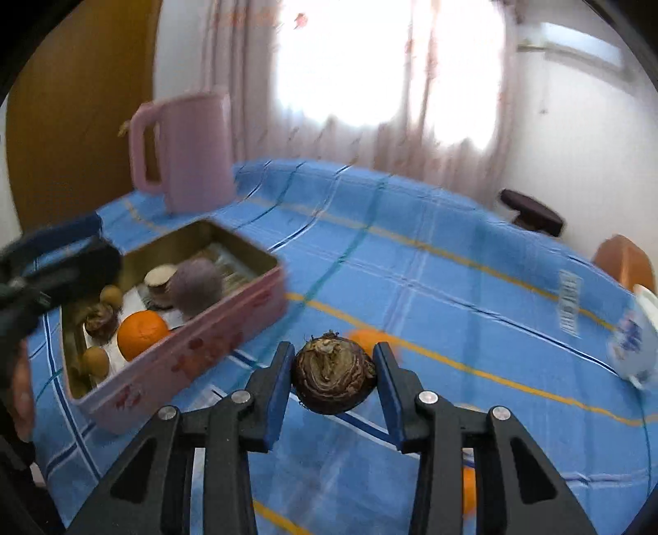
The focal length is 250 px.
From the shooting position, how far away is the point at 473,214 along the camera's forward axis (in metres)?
0.297

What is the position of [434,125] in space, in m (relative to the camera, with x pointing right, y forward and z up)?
(0.626, 1.229, 0.961)

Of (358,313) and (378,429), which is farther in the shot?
(358,313)

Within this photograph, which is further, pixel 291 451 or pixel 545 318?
pixel 545 318

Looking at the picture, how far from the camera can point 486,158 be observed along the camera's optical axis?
159.2 centimetres

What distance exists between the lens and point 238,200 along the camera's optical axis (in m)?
0.420

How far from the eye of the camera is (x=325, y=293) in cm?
23.8

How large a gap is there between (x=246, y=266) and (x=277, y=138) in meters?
0.900

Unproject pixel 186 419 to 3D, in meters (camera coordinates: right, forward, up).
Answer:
(-0.049, 0.066, -0.046)

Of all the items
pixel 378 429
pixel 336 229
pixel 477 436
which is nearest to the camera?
pixel 477 436

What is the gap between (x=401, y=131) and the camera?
1125 millimetres

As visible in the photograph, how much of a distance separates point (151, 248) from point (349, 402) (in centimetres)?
25.1

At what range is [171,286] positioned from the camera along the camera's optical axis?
176mm

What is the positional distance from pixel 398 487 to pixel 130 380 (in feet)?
0.563

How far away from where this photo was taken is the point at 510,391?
153 mm

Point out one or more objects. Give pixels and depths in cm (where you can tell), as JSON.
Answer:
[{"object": "pink tin box", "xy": [197, 354], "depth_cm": 15.0}, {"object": "cloth", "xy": [469, 526]}, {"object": "purple fruit", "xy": [195, 283], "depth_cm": 17.7}]

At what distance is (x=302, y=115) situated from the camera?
2.924ft

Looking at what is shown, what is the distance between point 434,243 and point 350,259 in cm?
11.7
